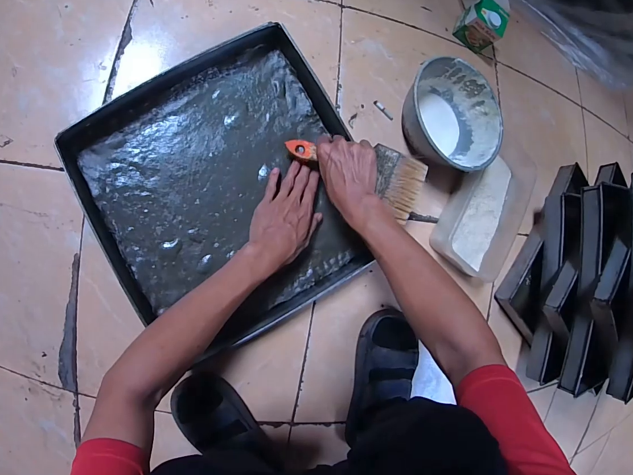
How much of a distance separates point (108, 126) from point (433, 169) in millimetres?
585

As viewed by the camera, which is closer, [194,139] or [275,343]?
[194,139]

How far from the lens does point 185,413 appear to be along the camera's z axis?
0.503m

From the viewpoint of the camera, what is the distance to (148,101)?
48.2cm

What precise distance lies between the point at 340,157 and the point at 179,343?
314mm

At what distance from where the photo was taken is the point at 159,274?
0.515 m

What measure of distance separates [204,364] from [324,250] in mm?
269

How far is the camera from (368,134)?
23.45 inches

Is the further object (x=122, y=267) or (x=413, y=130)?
(x=413, y=130)

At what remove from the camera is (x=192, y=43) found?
1.658 ft

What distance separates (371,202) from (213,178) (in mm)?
250

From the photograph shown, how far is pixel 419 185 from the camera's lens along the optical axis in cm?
49.5

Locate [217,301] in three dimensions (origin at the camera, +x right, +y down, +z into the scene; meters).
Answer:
(-0.112, 0.075, 0.390)

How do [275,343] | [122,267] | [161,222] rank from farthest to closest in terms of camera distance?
[275,343], [161,222], [122,267]

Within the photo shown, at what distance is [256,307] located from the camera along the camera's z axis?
1.800 ft

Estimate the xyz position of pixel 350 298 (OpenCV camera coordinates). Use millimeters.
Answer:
(60, 107, 606)

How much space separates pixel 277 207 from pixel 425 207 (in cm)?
29.4

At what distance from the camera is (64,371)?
1.583 ft

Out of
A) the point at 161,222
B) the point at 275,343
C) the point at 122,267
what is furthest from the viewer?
the point at 275,343

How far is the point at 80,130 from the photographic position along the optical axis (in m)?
0.427

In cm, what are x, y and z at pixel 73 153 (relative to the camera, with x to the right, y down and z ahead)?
(-37.9, -12.7, 44.0)

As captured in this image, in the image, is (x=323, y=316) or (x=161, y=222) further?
(x=323, y=316)

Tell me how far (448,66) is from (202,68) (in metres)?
0.437
